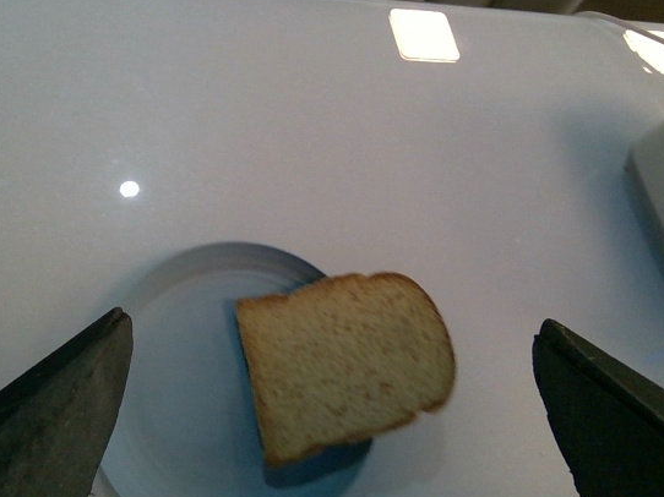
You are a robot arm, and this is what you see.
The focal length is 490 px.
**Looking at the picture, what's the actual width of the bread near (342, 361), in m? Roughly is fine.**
About 0.14 metres.

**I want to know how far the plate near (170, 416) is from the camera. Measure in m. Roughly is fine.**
About 0.32 metres.

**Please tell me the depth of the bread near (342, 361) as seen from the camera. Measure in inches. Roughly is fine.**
About 13 inches.

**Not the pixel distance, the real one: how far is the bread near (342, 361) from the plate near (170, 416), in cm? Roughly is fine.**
About 12 centimetres.

